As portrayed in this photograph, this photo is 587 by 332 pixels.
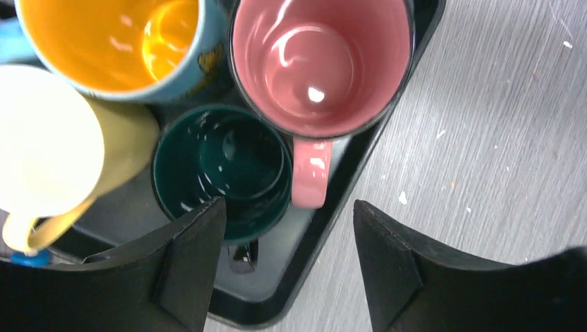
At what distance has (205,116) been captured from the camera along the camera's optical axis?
19.5 centimetres

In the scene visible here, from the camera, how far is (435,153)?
264 millimetres

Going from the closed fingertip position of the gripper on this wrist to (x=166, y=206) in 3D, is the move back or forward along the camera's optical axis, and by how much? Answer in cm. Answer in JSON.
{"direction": "forward", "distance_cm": 3.5}

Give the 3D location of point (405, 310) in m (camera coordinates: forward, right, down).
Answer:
(0.080, 0.030, 0.039)

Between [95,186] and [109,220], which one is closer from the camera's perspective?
[95,186]

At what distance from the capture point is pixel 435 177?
26.9 cm

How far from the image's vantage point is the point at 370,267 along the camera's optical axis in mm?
114

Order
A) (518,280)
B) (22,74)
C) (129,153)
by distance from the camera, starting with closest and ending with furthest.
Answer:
(518,280), (22,74), (129,153)

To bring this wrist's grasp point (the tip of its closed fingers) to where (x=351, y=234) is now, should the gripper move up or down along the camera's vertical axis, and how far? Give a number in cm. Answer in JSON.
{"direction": "down", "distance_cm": 4.4}

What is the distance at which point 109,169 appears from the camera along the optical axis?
171 mm

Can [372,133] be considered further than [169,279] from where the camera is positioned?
Yes

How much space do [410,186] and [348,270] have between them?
0.098 m

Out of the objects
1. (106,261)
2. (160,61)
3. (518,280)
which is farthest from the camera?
(160,61)

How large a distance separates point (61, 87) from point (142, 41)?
10.5cm

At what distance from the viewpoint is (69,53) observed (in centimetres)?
15.0

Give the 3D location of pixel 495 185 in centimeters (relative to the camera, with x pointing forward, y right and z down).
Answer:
(27.1, 18.5, 1.6)

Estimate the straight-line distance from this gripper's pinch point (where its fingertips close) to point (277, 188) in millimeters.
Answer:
105

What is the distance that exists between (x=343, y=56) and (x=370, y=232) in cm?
9.7

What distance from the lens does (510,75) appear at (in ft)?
0.828

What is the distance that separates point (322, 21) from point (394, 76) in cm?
4.9

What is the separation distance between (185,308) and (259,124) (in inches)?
7.10

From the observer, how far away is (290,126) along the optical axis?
0.143 m

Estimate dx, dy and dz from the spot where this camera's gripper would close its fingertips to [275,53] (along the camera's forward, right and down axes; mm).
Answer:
(7, -7, -78)

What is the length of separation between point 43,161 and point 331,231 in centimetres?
20.0

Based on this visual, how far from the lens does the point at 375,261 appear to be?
0.356 ft

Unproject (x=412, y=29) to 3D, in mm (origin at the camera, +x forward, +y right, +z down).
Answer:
(134, 54, -63)

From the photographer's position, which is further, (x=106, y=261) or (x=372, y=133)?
(x=372, y=133)
